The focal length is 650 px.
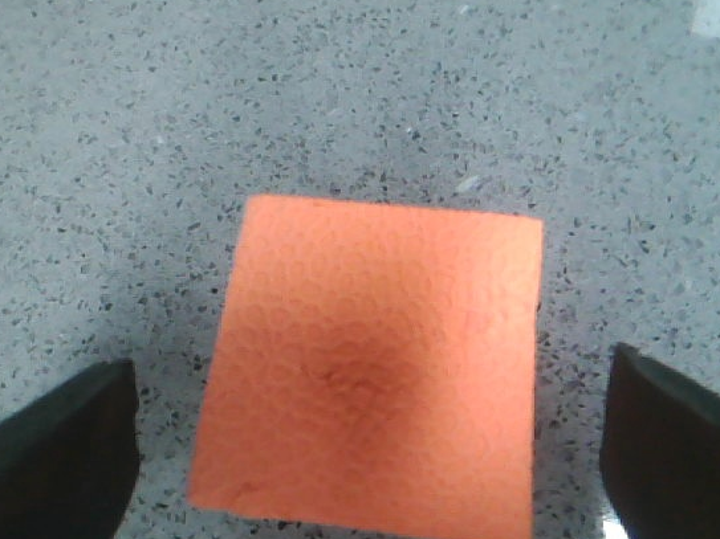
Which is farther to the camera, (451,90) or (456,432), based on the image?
(451,90)

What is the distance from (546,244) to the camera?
0.184 m

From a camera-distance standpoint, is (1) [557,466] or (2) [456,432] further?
(1) [557,466]

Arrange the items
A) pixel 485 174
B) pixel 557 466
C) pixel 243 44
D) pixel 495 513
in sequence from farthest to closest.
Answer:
1. pixel 243 44
2. pixel 485 174
3. pixel 557 466
4. pixel 495 513

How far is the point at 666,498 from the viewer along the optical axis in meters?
0.085

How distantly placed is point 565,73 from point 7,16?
0.634ft

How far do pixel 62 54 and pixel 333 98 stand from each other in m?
0.096

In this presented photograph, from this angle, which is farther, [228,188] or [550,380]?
[228,188]

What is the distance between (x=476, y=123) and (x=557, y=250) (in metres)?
0.047

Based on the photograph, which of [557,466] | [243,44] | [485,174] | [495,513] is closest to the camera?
[495,513]

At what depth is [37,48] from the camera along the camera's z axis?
22.5 centimetres

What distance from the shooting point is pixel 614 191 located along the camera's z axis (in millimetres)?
187

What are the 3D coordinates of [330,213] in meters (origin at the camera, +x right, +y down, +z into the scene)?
(-0.006, -0.011, 0.125)

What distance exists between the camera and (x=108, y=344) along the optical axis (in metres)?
0.190

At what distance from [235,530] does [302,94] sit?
13.0cm

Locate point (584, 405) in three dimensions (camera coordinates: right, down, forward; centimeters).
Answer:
(5.8, 3.5, 17.1)

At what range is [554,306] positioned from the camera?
0.179m

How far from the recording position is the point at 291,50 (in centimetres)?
21.4

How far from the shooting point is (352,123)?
0.203 m

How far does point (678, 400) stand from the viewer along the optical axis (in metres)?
0.082

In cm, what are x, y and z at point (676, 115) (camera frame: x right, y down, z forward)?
(9.4, -4.6, 19.2)

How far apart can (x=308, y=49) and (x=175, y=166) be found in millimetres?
58
